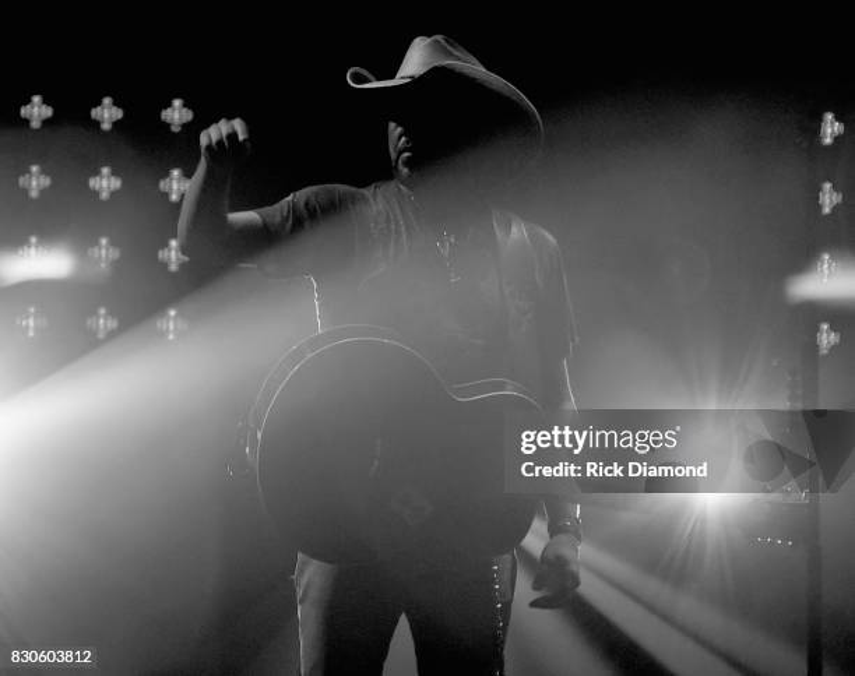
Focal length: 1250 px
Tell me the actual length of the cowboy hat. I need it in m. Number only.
0.37
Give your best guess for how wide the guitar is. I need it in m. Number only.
0.38
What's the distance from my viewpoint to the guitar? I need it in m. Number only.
2.20
